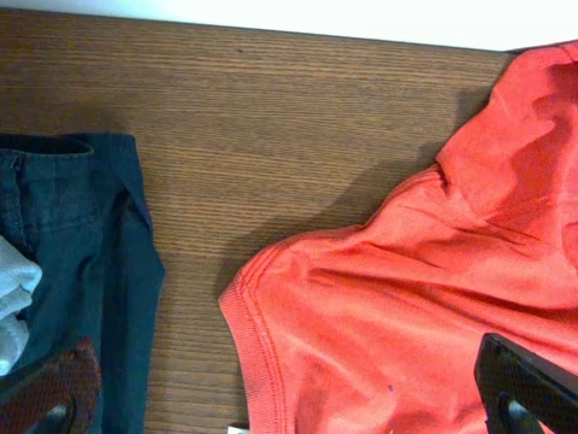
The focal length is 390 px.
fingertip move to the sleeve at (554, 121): right 173 mm, up 17 mm, forward 185 mm
